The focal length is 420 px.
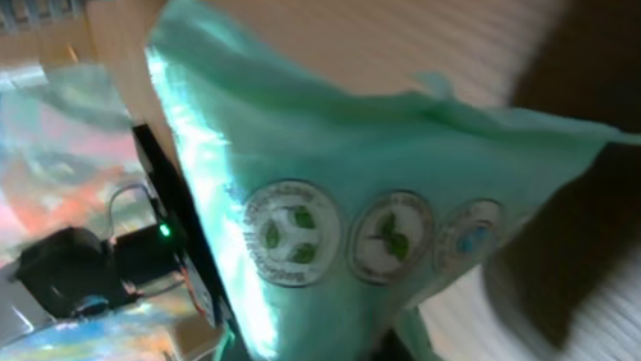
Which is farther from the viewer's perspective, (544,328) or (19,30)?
(19,30)

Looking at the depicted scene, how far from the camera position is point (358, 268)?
61 mm

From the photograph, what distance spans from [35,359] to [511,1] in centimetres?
171.3

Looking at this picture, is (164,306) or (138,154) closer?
(138,154)

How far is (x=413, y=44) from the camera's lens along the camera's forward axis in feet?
0.39

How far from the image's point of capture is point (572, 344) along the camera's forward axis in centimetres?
10.4

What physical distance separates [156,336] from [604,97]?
5.857 feet

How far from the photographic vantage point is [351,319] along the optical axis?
63 millimetres

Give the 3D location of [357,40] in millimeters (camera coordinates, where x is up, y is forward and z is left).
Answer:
(46, 138, -12)

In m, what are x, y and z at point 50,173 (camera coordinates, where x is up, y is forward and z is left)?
(0.016, 0.936, 0.628)

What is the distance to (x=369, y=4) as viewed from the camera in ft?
0.42

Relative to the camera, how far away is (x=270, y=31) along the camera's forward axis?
18.4 centimetres

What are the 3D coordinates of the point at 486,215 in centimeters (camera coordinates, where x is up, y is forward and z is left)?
(-0.6, 6.6, -2.6)

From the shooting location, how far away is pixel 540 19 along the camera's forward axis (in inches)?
3.44

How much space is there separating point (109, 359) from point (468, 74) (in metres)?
1.79

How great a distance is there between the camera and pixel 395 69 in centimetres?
12.7

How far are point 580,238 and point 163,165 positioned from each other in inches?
19.25

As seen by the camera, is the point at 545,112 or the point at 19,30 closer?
the point at 545,112

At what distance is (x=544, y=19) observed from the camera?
0.285 ft

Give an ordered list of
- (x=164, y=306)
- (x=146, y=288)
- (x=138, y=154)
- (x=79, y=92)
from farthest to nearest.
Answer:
(x=164, y=306)
(x=79, y=92)
(x=138, y=154)
(x=146, y=288)

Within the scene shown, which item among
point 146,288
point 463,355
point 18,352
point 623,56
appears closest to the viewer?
point 623,56

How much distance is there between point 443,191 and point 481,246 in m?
0.01

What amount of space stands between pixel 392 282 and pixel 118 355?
1.79 meters
